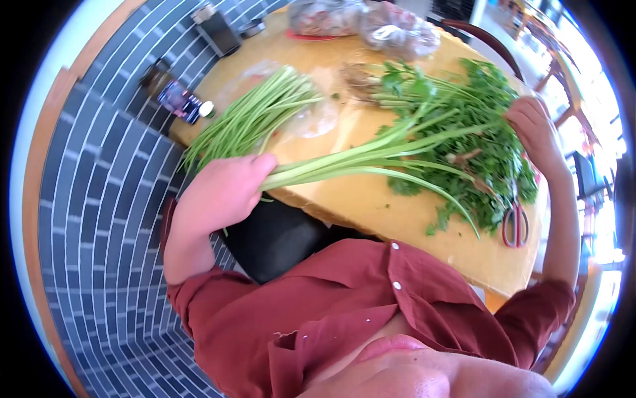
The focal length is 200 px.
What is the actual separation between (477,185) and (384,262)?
23.0cm

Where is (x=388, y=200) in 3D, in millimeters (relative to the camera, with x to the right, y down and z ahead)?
(129, -5, 369)

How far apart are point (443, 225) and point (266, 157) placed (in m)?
0.323

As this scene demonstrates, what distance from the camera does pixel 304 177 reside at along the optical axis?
230 millimetres

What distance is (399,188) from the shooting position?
0.357 m

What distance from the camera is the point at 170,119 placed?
1.819ft

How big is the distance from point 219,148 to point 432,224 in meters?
0.462

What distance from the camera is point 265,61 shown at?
0.411 meters

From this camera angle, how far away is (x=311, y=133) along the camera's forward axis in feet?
1.208

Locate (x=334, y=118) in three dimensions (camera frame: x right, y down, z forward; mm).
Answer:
(32, -179, 409)

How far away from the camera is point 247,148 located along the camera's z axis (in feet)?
1.387

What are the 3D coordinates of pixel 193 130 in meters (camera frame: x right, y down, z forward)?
(-0.392, -0.223, 0.510)

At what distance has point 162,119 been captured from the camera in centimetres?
53.3

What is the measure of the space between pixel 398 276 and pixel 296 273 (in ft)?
0.438

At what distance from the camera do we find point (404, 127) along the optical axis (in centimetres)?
22.0

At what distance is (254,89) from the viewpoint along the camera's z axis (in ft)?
1.239
